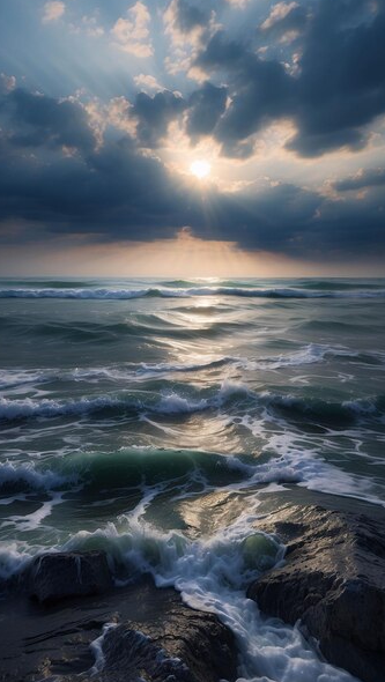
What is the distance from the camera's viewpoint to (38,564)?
12.2 feet

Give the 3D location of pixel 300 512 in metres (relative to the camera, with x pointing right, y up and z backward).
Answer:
(1.27, -2.03, -4.67)

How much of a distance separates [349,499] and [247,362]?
863 centimetres

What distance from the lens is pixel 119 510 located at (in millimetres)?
5301

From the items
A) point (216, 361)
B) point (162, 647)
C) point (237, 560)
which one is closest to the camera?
point (162, 647)

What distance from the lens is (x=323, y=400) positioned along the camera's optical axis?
967 centimetres

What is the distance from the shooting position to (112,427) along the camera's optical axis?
27.2ft

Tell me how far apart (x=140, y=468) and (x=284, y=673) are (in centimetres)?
388

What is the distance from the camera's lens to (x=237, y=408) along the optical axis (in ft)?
30.9

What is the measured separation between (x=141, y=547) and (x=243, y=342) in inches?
557

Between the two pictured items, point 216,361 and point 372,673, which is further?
point 216,361

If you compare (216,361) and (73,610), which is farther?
(216,361)

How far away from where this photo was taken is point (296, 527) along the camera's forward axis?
4343 mm

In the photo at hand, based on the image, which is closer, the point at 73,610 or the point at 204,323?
the point at 73,610

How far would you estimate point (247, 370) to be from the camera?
1265 cm

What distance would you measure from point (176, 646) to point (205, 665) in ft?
0.76

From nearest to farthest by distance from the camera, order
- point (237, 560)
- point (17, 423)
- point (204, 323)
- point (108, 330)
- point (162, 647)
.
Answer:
point (162, 647) < point (237, 560) < point (17, 423) < point (108, 330) < point (204, 323)

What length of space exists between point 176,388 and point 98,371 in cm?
311

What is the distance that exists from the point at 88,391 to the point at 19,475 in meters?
4.25

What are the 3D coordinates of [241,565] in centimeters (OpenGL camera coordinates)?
(49, -226, -395)

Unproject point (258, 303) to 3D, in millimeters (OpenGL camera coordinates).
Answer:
(6065, 3440, -36493)

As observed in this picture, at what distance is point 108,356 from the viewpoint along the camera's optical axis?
580 inches

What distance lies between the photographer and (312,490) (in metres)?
5.61
